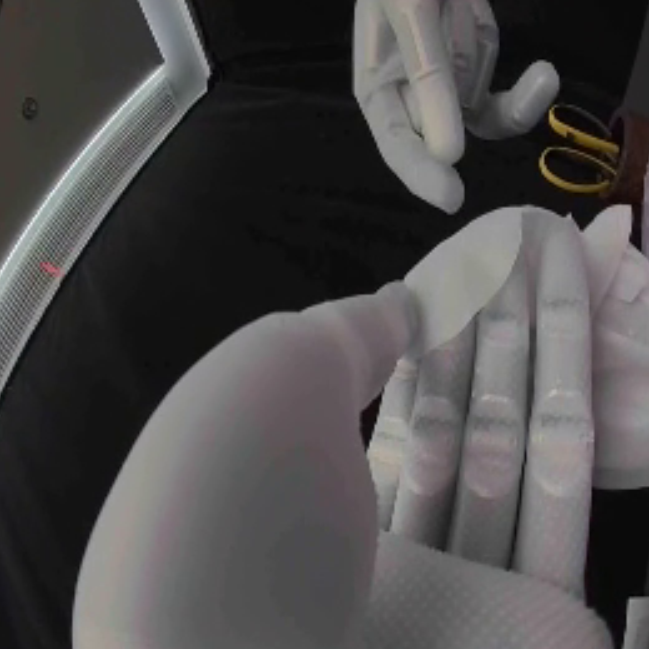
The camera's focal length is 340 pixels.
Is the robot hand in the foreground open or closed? It is partly closed, with the thumb and index finger pinching a thin pale piece.
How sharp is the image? Slightly soft and low resolution
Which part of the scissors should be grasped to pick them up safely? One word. Handles
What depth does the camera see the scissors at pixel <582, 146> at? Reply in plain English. Looks like 28.9 cm.
